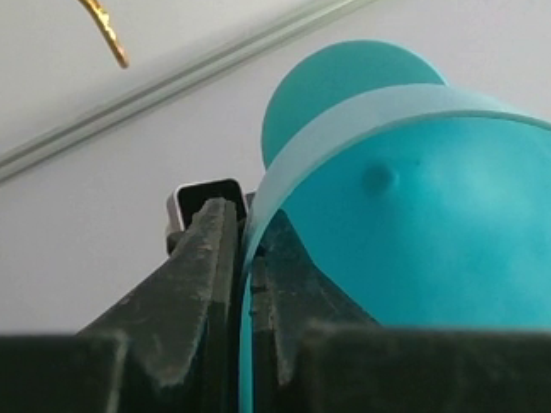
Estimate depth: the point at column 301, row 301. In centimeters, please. 9.6 cm
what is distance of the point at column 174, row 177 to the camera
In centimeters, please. 98.5 cm
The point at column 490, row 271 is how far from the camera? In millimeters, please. 155 mm
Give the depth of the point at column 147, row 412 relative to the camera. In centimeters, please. 4.4 cm
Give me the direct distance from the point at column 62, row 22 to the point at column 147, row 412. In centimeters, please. 87.5 cm
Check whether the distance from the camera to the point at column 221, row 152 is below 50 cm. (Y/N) N
